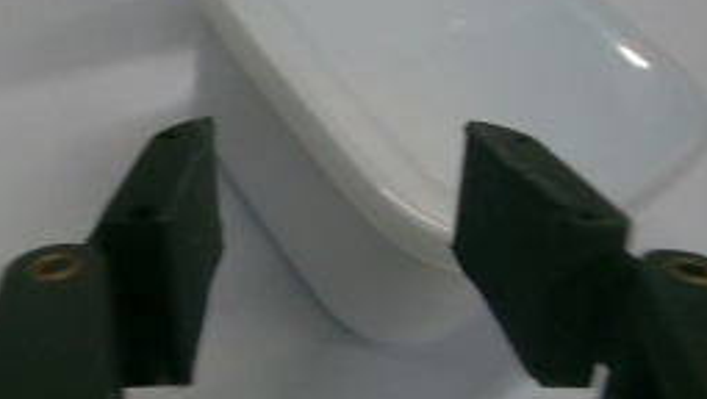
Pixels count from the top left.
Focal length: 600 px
Q1. What distance separates the spot at pixel <292, 195> from the camera?
A1. 16.5 cm.

Q2. Depth of the spot at pixel <239, 372> from the viewer?
A2. 15.7 cm.

Q3. Which has more distance from the camera: the spot at pixel <400, 292> or the spot at pixel <62, 62>?
A3. The spot at pixel <62, 62>.

Q4. Checking: how far is the spot at pixel <397, 164> from my camera right now?
A4. 13.5 cm.

Q5. How far back from the lens is the spot at pixel <209, 12>?
A5. 15.7 cm.

Q6. Depth to the spot at pixel <428, 1>, please.
A6. 17.9 cm.

